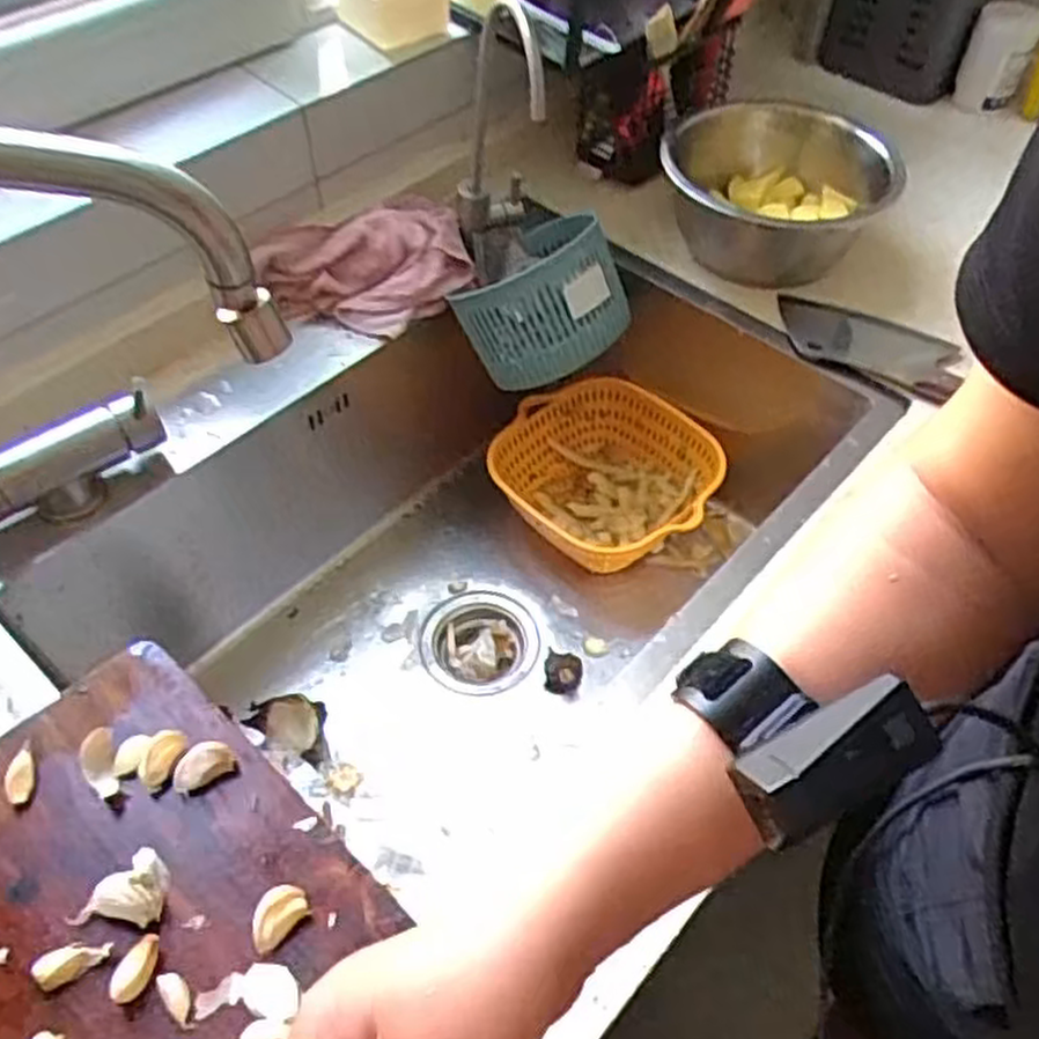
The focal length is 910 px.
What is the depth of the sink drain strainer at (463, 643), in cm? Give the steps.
Endpoints: (418, 641), (540, 641)
True size ≈ 11.6 cm
Size in pixels = 540 - 418 = 122 px
Distance from the camera = focal length · true size / size in pixels = 910 · 11.6 / 122 = 86.5 cm
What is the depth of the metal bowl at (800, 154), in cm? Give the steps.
Endpoints: (662, 171), (905, 171)
True size ≈ 22.9 cm
Size in pixels = 905 - 662 = 243 px
Distance from the camera = focal length · true size / size in pixels = 910 · 22.9 / 243 = 85.8 cm
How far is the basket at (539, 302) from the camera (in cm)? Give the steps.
Endpoints: (469, 343), (615, 265)
True size ≈ 15.0 cm
Size in pixels = √((615 - 469)² + (343 - 265)²) = 166 px
Distance from the camera = focal length · true size / size in pixels = 910 · 15.0 / 166 = 82.2 cm
